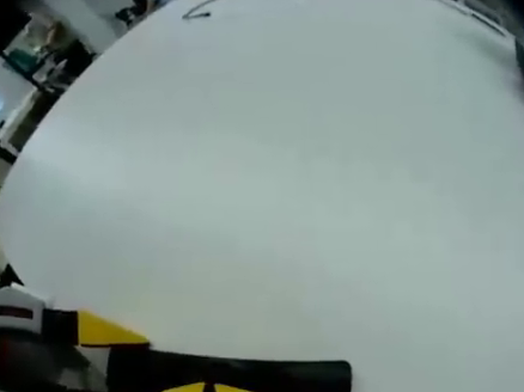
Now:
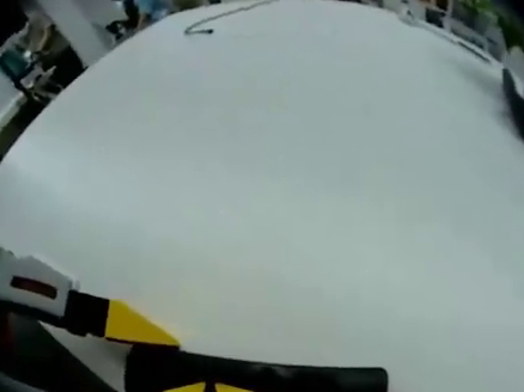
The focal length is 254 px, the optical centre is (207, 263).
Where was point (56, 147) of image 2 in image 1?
[65, 144]
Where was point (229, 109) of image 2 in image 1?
[219, 96]
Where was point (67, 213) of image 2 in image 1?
[72, 211]
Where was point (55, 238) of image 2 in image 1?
[62, 236]
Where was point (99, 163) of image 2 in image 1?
[100, 160]
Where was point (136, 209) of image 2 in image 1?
[129, 207]
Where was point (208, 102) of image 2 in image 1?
[201, 90]
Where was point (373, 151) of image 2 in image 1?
[370, 132]
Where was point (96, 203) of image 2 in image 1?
[96, 201]
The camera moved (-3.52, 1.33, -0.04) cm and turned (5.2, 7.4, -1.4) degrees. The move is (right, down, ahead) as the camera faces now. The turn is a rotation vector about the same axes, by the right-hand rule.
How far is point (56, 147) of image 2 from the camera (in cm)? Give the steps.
In image 1: (65, 144)
Lens distortion: too large to triangulate
Depth ≈ 34.4 cm
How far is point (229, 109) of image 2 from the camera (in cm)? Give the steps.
In image 1: (219, 96)
Lens distortion: too large to triangulate
Depth ≈ 23.0 cm
